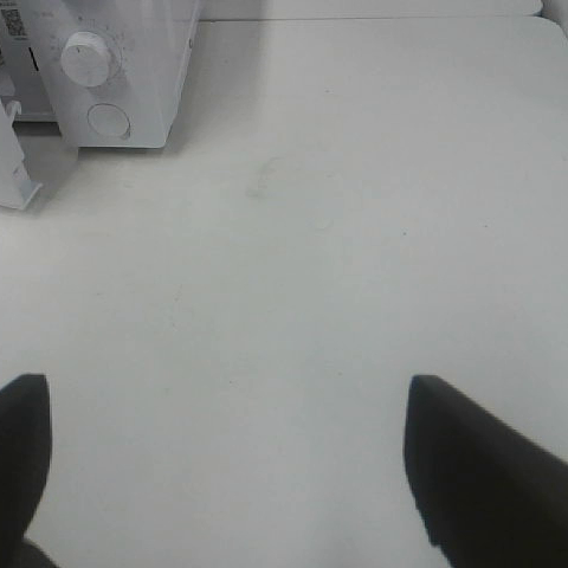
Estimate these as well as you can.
Does the round button located at 107,118 have a width larger than 50 millimetres? Return a boolean.
Answer:
False
If you measured straight from the knob located at 85,56 to the round button located at 107,118 with a ruler, what would you get? Answer in a sentence.
Answer:
The estimated distance from the round button located at 107,118 to the knob located at 85,56 is 71 millimetres.
